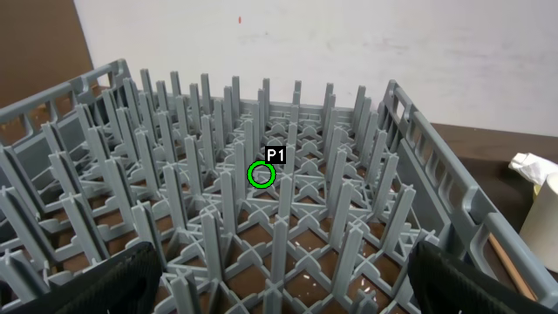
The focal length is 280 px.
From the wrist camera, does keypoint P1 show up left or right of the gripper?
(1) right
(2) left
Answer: (2)
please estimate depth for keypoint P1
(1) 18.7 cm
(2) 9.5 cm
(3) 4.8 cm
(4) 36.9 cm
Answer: (4)
